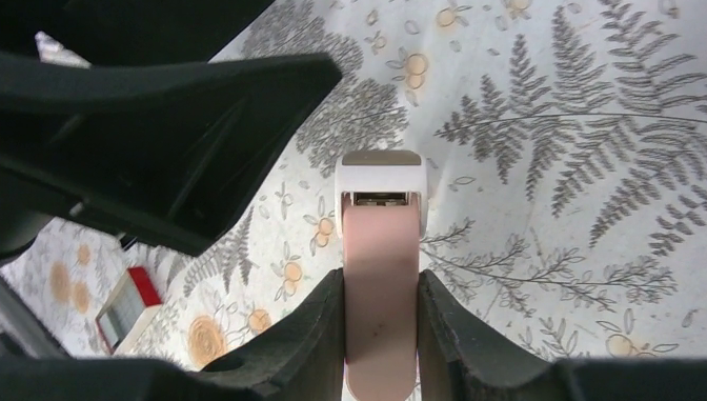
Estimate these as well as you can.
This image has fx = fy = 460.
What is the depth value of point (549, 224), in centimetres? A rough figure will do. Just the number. 18
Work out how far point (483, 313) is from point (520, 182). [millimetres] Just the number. 60
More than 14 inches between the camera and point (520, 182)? No.
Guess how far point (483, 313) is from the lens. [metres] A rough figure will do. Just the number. 0.20
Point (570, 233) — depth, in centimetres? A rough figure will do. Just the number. 18
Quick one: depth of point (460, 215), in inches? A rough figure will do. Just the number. 8
